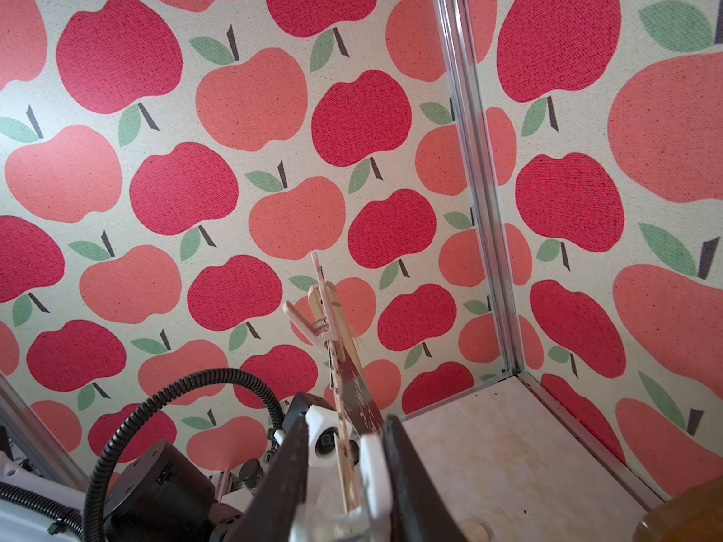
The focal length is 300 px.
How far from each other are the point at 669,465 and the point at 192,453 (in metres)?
0.871

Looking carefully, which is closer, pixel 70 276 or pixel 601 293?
pixel 601 293

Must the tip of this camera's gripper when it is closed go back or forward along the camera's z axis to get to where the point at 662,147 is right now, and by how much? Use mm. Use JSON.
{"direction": "forward", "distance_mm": 229}

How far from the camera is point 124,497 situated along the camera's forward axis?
206mm

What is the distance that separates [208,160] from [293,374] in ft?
1.471

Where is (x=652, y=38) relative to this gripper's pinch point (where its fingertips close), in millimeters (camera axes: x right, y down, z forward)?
(281, -255, 204)

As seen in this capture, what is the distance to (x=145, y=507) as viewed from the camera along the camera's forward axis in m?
0.206

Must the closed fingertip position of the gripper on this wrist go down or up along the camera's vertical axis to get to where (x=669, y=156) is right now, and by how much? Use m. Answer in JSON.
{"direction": "up", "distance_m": 0.156}

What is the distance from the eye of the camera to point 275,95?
503 millimetres

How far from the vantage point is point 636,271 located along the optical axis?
0.401m

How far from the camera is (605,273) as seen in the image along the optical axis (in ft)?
1.456

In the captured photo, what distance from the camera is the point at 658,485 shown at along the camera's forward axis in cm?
48.7

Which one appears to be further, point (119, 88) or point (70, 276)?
point (70, 276)

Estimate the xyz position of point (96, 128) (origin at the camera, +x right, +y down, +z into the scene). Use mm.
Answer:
(-443, -221, 470)

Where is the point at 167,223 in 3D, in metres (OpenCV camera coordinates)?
(-0.360, -0.083, 0.536)

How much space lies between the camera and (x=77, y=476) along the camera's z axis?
26.30 inches

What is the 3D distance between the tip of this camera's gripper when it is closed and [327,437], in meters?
0.145

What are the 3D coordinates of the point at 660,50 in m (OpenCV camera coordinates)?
(0.281, -0.194, 0.299)

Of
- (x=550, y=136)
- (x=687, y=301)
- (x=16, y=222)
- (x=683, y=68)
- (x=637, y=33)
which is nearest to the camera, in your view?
(x=683, y=68)

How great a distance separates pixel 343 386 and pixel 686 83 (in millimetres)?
396

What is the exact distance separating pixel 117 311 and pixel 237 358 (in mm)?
249

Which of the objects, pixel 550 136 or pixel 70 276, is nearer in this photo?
pixel 550 136

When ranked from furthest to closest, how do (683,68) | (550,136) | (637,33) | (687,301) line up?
(550,136) > (687,301) > (637,33) > (683,68)

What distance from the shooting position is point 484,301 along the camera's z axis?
28.27 inches

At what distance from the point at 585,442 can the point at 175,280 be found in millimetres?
800

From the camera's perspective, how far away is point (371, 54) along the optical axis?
0.513 m

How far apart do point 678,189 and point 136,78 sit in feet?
2.392
